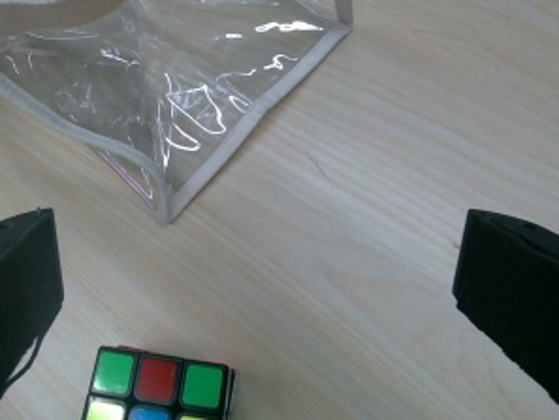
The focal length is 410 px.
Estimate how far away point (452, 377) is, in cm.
20.4
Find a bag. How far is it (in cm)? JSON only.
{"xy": [147, 57], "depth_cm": 30.6}
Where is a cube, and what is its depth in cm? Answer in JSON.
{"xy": [147, 387], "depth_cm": 16.3}
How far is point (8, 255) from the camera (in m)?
0.069
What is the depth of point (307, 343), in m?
0.217
